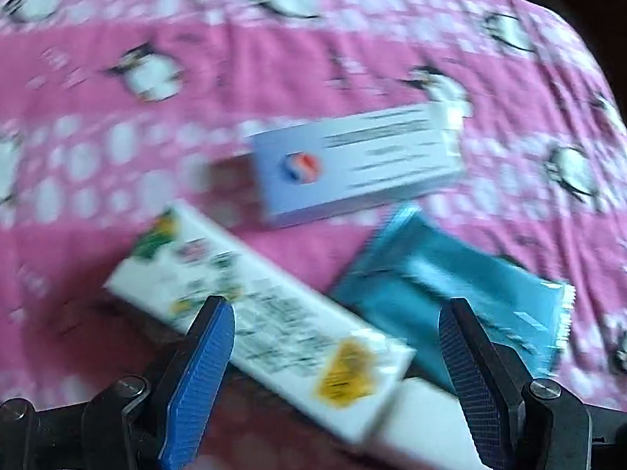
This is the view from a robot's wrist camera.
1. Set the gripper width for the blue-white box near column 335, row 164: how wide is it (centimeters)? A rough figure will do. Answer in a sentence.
Width-wise, the blue-white box near column 335, row 164 comes in at 5 centimeters.
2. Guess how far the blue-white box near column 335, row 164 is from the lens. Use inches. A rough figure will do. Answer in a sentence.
Seen from the camera, the blue-white box near column 335, row 164 lies at a depth of 8 inches.
